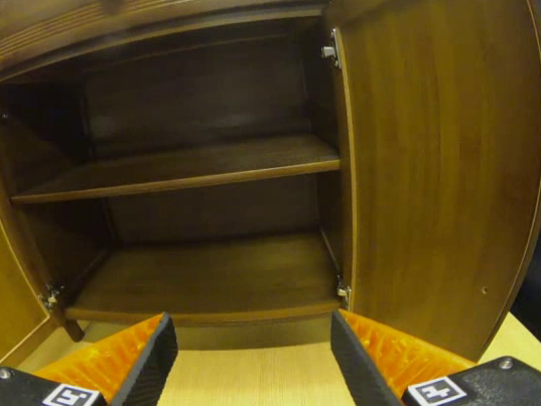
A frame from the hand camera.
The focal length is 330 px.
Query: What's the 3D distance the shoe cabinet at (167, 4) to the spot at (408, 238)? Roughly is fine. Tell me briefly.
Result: My estimate is 41 cm.
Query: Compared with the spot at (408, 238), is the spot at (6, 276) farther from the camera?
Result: yep
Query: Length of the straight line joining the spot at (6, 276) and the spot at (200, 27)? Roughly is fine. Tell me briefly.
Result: My estimate is 52 cm.
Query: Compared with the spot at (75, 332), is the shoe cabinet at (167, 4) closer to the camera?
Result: yep
